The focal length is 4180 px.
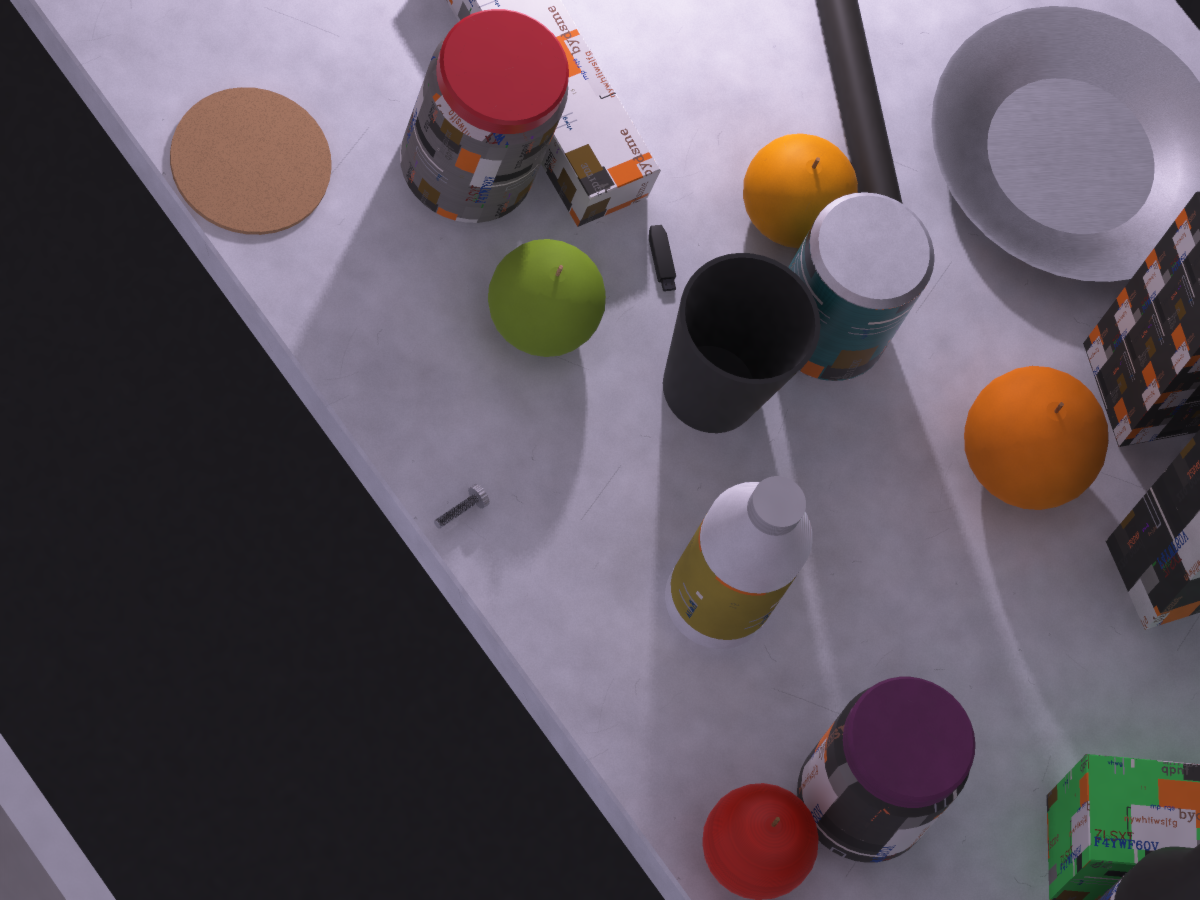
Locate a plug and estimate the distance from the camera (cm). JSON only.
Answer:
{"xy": [662, 257], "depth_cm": 248.0}

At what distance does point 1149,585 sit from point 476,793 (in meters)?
0.825

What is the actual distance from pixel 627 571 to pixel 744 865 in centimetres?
20.3

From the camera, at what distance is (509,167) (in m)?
2.403

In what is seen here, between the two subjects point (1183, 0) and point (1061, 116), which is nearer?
point (1061, 116)

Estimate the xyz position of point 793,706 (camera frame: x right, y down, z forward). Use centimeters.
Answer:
(11.1, 14.7, 239.0)

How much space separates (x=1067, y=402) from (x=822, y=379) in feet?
0.491

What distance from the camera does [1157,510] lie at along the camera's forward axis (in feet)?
7.872

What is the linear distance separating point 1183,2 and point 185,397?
943mm

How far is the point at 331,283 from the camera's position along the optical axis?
7.991 feet

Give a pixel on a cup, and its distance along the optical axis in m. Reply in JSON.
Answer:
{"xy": [737, 340], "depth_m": 2.457}

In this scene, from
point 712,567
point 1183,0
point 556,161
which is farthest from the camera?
point 1183,0

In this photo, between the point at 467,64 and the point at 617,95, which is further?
the point at 617,95

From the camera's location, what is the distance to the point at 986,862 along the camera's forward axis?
7.799 ft

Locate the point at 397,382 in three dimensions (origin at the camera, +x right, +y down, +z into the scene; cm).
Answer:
(-11.7, -3.9, 241.9)

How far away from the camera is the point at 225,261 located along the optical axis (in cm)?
242.7

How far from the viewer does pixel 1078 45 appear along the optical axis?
8.508 ft

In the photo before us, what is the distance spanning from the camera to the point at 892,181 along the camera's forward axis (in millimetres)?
2514

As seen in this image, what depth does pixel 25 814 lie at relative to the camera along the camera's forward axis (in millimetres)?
2018
